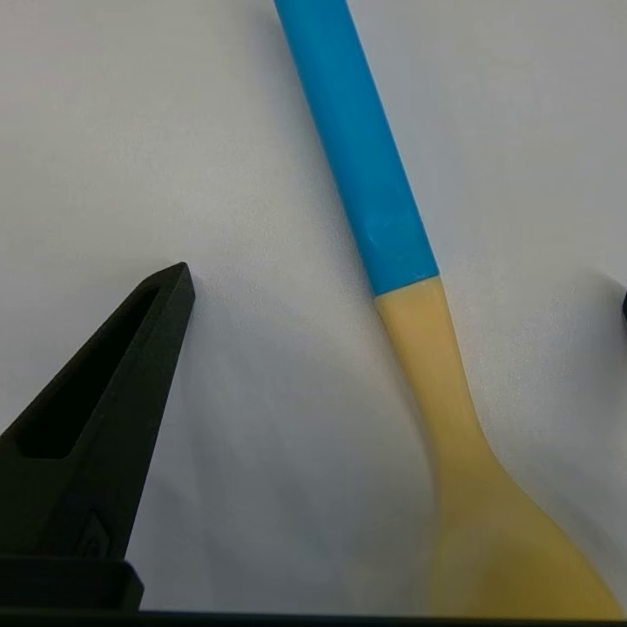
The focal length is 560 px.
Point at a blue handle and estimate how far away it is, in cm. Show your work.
Location: (375, 201)
Opposite edges: (324, 148), (388, 126)
Apparent size = √((388 - 324)² + (148 - 126)²) = 68 px
Real size ≈ 1.5 cm
Distance from the camera = focal length · real size / apparent size = 560 · 1.5 / 68 = 12.4 cm
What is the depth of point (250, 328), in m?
0.134
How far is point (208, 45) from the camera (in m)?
0.145
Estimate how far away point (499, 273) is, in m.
0.139
